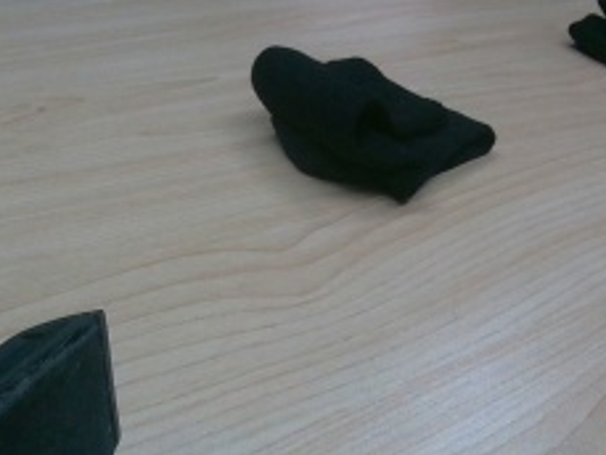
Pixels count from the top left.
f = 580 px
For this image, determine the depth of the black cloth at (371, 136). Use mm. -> 233 millimetres
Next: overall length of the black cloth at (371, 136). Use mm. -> 95 millimetres
